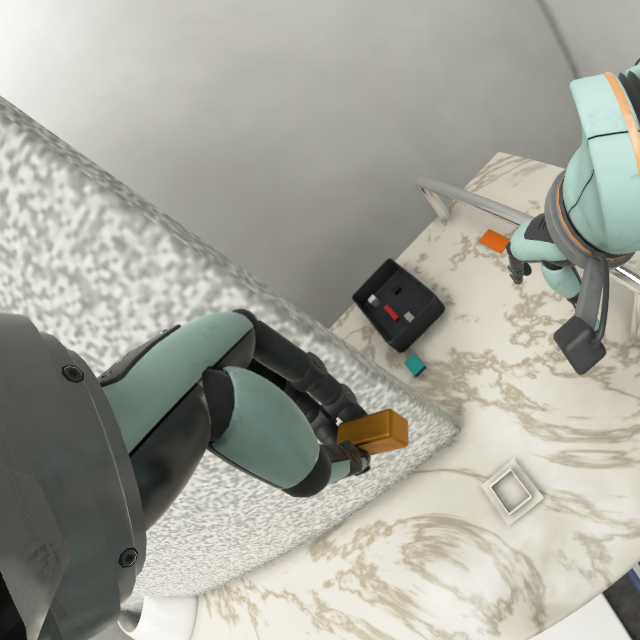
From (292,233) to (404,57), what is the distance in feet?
1.867

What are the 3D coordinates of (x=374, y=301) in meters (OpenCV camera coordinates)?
(0.113, -0.038, 0.676)

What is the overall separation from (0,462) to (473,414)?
0.495 metres

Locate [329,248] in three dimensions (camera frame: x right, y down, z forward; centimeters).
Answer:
(2.6, -19.4, 87.7)

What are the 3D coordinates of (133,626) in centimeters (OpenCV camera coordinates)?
(-59.6, 98.0, 59.5)

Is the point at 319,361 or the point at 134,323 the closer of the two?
the point at 319,361

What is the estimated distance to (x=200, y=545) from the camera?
1.332ft

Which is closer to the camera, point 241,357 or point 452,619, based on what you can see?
point 241,357

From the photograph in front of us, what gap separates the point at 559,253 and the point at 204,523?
488mm

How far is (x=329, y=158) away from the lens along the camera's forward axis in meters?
0.745

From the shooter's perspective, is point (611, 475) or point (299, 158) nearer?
point (611, 475)

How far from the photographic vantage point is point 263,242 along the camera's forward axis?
81.4 centimetres

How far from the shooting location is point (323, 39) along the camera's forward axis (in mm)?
573

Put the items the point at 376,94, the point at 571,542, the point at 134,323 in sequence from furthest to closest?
the point at 376,94, the point at 571,542, the point at 134,323

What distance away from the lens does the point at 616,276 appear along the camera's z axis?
0.255 meters

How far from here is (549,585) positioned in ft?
0.734

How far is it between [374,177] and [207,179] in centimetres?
42.5

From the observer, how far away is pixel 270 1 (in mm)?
488

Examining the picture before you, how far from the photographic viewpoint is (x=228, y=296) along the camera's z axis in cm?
21.5

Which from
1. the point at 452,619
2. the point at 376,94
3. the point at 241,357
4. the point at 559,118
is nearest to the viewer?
the point at 241,357

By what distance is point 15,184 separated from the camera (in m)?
0.126

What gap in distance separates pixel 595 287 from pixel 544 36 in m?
1.275

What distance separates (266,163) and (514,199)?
556mm
